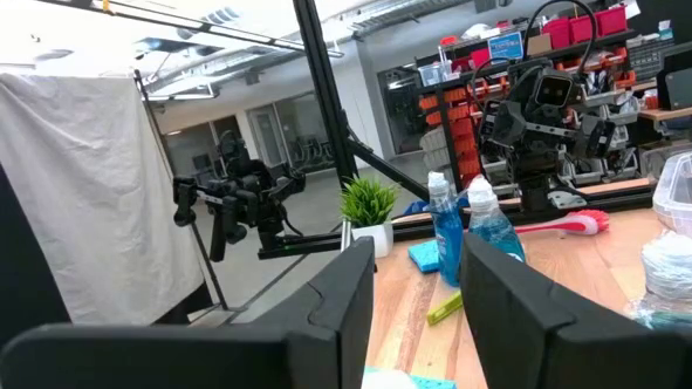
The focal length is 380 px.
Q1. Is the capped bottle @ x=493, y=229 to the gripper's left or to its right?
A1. right

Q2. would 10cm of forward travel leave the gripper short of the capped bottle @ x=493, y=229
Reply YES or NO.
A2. YES

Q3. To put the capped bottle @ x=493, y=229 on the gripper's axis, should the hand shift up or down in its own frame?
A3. down

